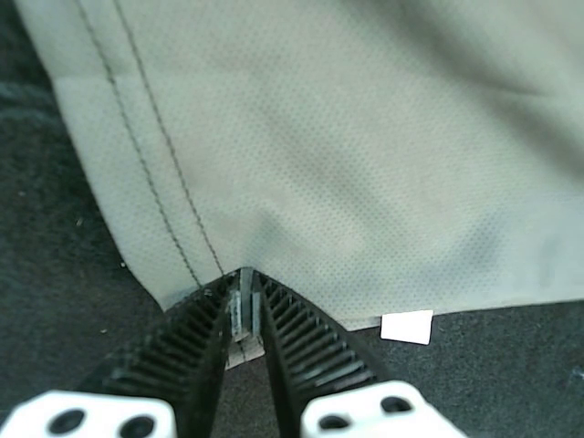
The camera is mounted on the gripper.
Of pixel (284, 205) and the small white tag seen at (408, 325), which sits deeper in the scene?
the small white tag seen at (408, 325)

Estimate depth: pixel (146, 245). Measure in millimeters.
137 mm

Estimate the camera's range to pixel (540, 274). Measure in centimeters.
16.1 cm

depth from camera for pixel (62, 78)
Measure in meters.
0.124 m

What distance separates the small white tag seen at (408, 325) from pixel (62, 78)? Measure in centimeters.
15.0 cm

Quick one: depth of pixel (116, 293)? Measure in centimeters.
13.7 cm

